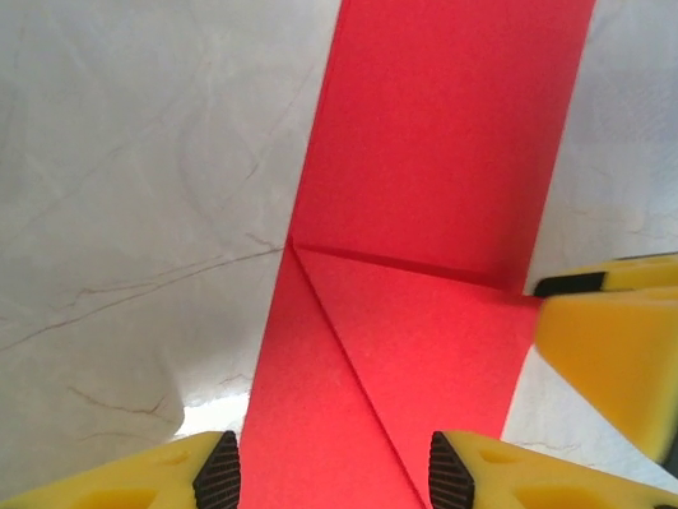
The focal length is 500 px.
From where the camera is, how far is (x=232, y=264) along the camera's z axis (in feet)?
0.325

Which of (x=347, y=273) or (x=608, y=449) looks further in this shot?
(x=608, y=449)

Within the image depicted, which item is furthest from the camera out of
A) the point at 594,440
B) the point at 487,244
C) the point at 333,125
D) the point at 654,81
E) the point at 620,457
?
the point at 620,457

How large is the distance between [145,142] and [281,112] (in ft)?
0.092

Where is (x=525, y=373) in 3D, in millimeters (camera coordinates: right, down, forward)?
(69, 44, 184)

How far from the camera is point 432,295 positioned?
0.461ft

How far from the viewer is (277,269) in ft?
0.348

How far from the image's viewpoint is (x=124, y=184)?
0.274ft

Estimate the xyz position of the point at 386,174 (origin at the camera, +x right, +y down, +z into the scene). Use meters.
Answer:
(0.011, -0.019, 0.122)

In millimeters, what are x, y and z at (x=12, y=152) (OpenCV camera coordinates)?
(-48, -15, 73)

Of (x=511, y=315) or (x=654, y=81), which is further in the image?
(x=654, y=81)

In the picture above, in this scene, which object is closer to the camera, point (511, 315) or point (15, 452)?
point (15, 452)

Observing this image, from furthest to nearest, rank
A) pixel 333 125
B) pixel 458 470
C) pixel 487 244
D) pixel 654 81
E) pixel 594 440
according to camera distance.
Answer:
1. pixel 594 440
2. pixel 654 81
3. pixel 487 244
4. pixel 333 125
5. pixel 458 470

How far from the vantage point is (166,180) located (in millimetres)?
88

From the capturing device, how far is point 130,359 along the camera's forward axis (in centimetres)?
8.9

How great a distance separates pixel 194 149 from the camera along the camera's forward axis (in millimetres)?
90

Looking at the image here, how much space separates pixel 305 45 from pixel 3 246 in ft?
0.216

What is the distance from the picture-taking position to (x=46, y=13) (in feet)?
0.238

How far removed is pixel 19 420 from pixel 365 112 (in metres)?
0.090

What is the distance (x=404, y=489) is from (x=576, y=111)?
0.449 feet

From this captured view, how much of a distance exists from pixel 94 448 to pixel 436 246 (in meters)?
0.094

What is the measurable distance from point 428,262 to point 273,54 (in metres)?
0.068

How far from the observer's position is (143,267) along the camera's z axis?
0.088m
